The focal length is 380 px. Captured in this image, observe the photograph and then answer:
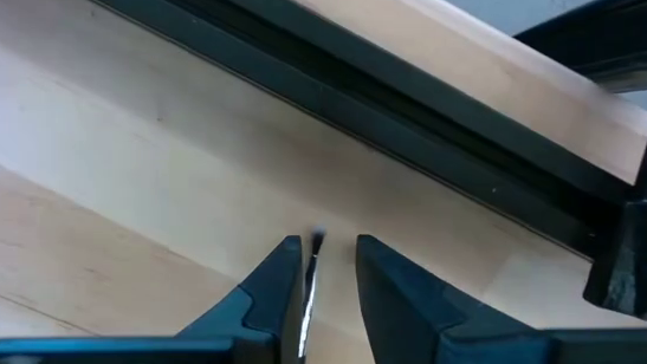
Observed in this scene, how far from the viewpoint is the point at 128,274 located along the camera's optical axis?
110 millimetres

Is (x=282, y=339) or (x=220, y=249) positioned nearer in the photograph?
(x=282, y=339)

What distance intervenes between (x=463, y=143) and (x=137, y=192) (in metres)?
0.090

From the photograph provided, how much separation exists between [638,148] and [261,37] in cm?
10.5

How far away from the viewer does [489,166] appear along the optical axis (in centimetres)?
10.2

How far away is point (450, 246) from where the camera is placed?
115 millimetres

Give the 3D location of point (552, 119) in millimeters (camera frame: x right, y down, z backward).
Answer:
(62, -17, -109)

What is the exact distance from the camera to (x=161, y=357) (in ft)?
0.106

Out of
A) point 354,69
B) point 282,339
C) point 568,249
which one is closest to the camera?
point 282,339

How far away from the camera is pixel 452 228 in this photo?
0.375 feet

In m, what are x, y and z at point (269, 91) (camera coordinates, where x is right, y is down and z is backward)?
(-0.015, -0.025, -0.106)

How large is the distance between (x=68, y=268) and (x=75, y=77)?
0.056 metres

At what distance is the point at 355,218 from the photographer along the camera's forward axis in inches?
4.42

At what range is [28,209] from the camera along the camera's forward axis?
0.106 meters

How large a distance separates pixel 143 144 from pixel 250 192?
3.3cm

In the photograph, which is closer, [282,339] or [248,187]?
[282,339]

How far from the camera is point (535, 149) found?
0.099m
